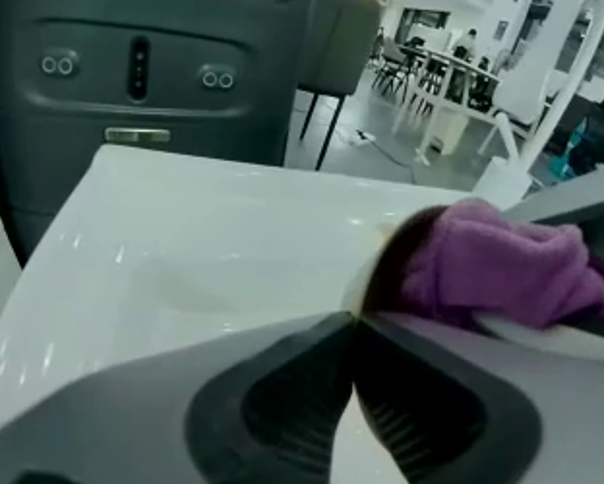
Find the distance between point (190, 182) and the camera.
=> 0.27 m
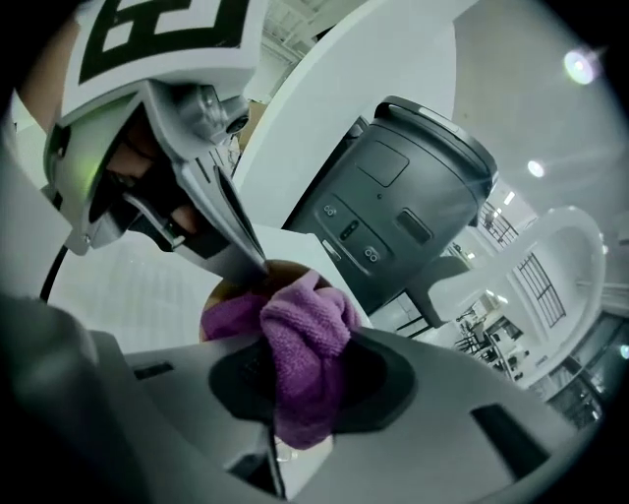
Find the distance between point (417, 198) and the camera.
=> 0.38 m
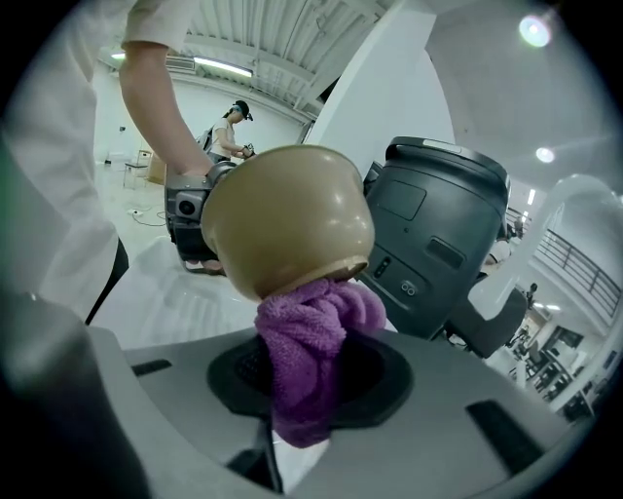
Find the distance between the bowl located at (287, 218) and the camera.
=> 0.08 m
